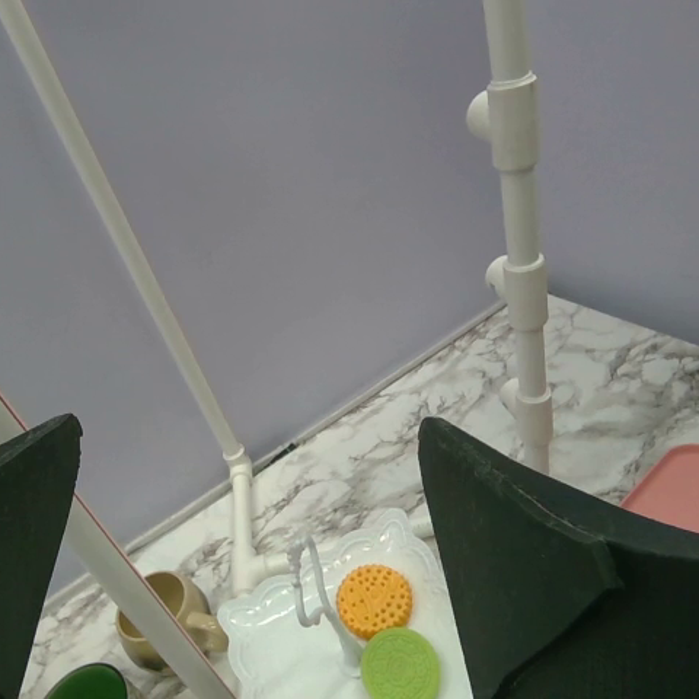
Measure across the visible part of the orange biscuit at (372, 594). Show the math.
True size ≈ 4.0 cm
Opposite edges: (361, 566), (385, 627)
Apparent size = √((385 − 361)² + (627 − 566)²) = 66 px
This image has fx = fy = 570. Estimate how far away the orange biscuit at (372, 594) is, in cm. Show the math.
Distance = focal length × true size ÷ apparent size = 570 × 4.0 ÷ 66 = 34.5 cm
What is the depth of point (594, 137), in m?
0.789
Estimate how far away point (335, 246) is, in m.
0.812
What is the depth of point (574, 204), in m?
0.880
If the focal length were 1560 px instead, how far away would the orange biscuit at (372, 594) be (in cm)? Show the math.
Distance = focal length × true size ÷ apparent size = 1560 × 4.0 ÷ 66 = 94.5 cm
